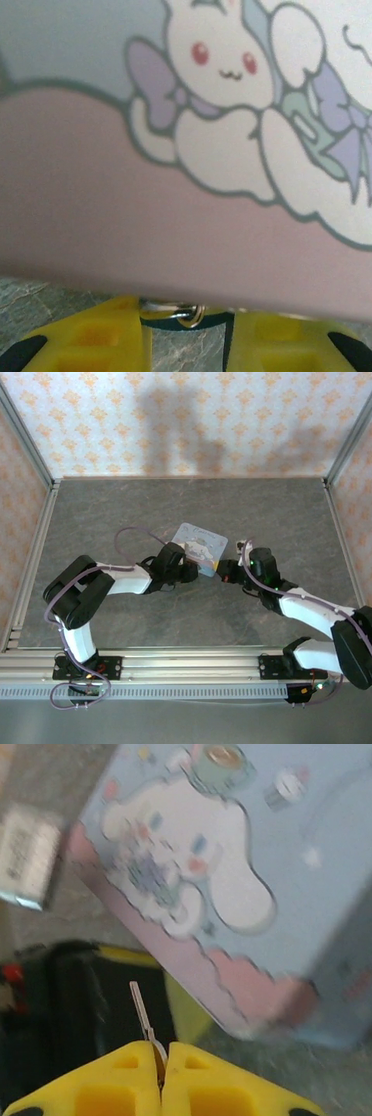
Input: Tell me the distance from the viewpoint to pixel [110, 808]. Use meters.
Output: about 0.20 m
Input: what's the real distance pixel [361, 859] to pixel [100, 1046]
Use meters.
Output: about 0.12 m
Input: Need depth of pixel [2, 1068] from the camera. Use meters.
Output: about 0.14 m
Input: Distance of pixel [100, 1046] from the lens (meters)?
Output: about 0.16 m
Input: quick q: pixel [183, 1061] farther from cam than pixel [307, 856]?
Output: no
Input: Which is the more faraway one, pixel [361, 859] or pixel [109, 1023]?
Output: pixel [109, 1023]
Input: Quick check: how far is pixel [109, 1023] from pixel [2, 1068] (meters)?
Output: about 0.04 m
